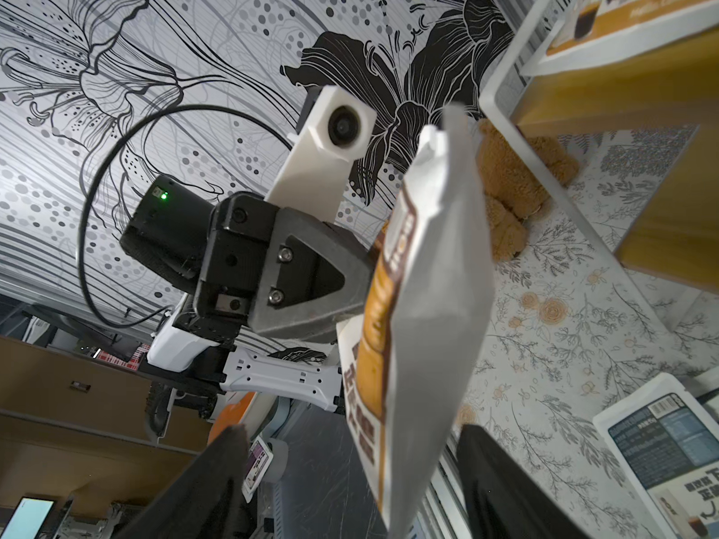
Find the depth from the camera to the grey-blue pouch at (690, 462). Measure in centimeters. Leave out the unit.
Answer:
27.8
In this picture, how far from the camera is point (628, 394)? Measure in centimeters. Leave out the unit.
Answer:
35.1
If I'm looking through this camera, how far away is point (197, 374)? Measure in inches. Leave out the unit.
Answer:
18.2
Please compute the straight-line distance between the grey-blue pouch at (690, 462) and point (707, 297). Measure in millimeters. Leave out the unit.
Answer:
165
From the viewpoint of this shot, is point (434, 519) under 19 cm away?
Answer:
No.
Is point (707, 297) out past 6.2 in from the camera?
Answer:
Yes.
